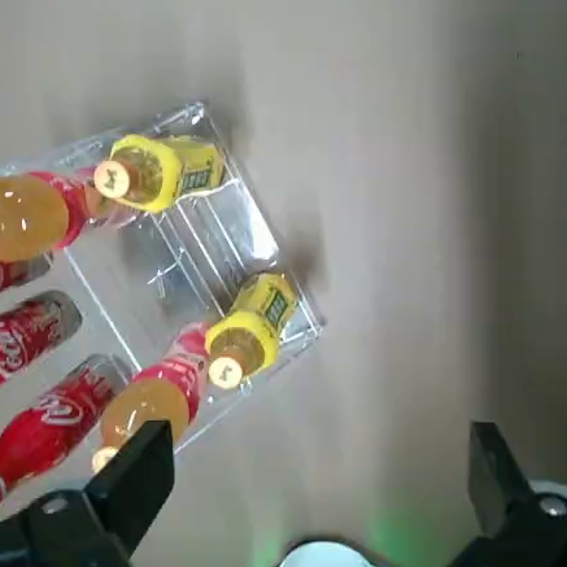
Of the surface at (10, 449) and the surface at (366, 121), the surface at (366, 121) is lower.
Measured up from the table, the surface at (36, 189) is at 23.2 cm.
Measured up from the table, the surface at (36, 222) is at 24.9 cm.
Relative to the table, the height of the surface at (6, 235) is 27.3 cm.
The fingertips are 46.8 cm off the table.
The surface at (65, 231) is 22.6 cm above the table.
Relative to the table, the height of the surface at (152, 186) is 18.7 cm.
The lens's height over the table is 60.6 cm.
